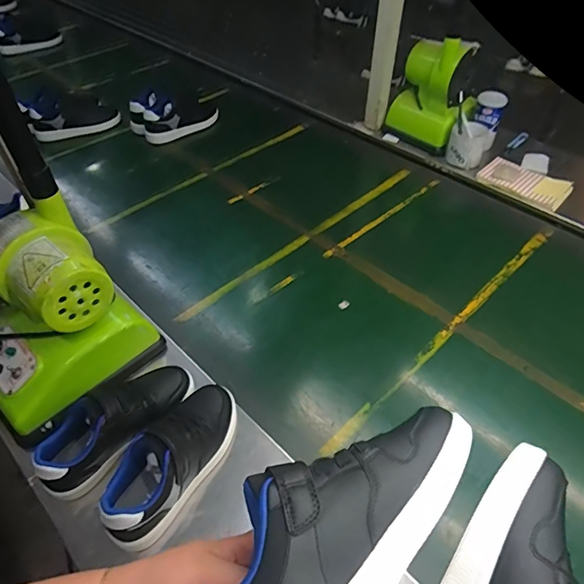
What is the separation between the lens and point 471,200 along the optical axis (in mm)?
1161

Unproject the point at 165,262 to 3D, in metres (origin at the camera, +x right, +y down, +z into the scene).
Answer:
(-0.252, -0.058, 0.891)

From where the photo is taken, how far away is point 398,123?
114.4cm

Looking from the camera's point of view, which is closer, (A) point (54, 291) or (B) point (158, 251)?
(A) point (54, 291)

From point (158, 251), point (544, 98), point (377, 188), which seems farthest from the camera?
point (544, 98)

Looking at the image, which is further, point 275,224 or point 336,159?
point 336,159

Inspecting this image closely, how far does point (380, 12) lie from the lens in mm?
1011

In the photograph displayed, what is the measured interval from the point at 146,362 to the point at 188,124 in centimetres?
75.3

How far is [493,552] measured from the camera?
25.1cm

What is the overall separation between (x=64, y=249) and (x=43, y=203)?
6.4cm

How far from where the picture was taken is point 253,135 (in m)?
1.206

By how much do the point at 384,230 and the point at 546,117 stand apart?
99.8 centimetres

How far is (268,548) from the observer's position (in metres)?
0.244

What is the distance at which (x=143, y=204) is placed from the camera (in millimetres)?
1032

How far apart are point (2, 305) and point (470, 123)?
1040 mm

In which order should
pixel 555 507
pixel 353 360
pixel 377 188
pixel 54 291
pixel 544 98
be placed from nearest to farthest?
pixel 555 507
pixel 54 291
pixel 353 360
pixel 377 188
pixel 544 98

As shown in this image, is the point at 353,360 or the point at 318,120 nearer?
the point at 353,360

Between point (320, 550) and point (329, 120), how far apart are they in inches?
45.32

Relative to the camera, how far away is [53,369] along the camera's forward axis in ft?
1.952

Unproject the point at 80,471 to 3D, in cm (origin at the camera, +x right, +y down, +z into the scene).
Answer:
(-25.7, 21.8, 54.2)

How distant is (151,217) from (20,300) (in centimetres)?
43.8

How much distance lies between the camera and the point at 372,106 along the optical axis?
113.5cm

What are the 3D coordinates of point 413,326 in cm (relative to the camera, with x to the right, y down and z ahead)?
(21.5, 6.1, 79.2)
